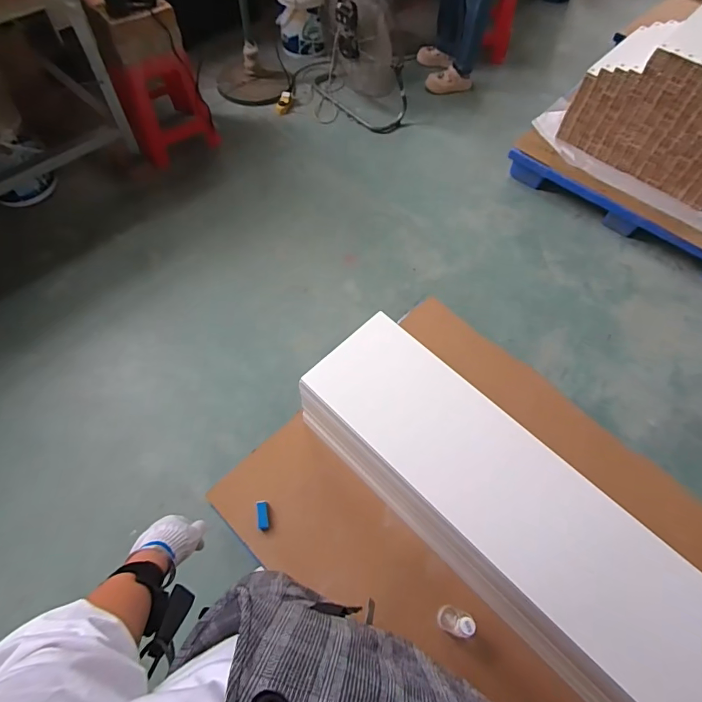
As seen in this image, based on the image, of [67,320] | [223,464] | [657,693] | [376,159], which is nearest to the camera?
[657,693]

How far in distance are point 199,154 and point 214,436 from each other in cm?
137.6

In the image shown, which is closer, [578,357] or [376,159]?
[578,357]

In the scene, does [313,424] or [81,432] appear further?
[81,432]

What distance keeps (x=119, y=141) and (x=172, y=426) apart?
1272 millimetres

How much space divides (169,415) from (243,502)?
18.98 inches

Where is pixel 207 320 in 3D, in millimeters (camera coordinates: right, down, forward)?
(-533, -114, 1596)

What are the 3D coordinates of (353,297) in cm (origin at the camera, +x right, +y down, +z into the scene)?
(1.1, -22.0, 177.4)

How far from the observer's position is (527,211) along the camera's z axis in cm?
217.2

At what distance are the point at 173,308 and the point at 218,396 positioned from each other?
0.412m

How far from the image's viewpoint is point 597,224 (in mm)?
2114

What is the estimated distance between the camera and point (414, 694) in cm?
28.4

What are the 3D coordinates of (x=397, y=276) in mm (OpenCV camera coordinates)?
(193, -316, 1814)

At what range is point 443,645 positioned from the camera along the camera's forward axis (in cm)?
108.2

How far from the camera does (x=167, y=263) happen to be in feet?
5.751

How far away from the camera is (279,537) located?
1161mm

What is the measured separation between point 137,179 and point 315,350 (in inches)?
45.62

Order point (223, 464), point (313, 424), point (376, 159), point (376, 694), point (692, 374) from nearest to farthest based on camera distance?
point (376, 694) → point (313, 424) → point (223, 464) → point (692, 374) → point (376, 159)

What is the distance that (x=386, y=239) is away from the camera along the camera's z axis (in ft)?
6.150

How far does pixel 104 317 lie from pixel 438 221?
4.940 feet

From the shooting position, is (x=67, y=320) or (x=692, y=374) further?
(x=692, y=374)

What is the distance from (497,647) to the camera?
110.2 centimetres

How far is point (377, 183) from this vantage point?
2.124m
